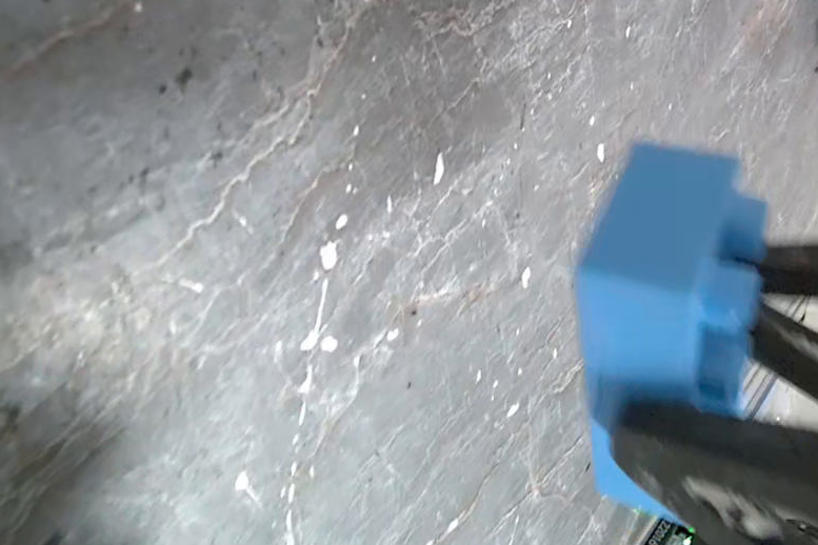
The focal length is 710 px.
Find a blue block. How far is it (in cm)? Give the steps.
Pixel: (679, 236)
Opposite edges: (578, 318), (748, 345)
Apparent size = sqrt((748 - 578)^2 + (345 - 318)^2) = 172 px
True size: about 2.7 cm
Distance from the camera = focal length * true size / apparent size = 710 * 2.7 / 172 = 11.1 cm
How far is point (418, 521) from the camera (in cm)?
21.2
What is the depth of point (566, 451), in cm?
29.4
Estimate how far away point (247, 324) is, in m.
0.138
